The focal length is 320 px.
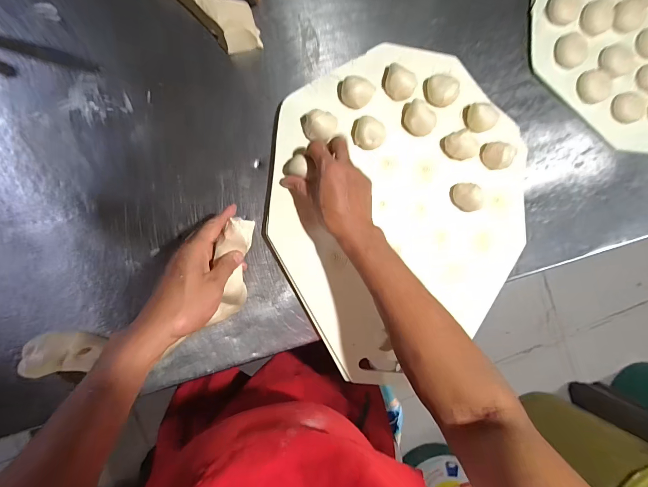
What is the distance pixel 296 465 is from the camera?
0.29 meters

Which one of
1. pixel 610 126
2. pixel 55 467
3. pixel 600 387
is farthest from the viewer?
pixel 600 387

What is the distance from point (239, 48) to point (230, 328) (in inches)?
16.78

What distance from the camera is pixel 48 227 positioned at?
1.572 feet

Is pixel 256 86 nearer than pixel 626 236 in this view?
Yes

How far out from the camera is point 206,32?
1.599ft

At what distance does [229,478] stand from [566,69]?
0.75 metres

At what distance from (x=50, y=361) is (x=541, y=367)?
165.0 centimetres

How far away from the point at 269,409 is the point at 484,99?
553 millimetres

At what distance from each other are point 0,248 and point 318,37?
0.57m

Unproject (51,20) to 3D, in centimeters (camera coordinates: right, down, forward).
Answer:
(-39.8, -32.5, 47.0)

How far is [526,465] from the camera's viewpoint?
244 millimetres

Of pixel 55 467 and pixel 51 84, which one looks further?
pixel 51 84

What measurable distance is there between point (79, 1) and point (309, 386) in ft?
2.27

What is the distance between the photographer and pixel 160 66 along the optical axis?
0.48 m

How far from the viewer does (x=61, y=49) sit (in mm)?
473

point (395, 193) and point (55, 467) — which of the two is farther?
point (395, 193)

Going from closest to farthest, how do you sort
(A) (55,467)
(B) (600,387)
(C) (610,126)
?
(A) (55,467)
(C) (610,126)
(B) (600,387)

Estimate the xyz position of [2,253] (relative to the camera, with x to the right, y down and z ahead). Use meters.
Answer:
(-0.468, 0.014, 0.469)

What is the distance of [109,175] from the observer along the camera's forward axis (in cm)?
48.6

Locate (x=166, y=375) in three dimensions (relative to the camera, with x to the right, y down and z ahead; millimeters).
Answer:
(-239, 200, 490)

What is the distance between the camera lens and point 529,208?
55.4 cm

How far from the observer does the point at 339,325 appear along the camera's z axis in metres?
0.50
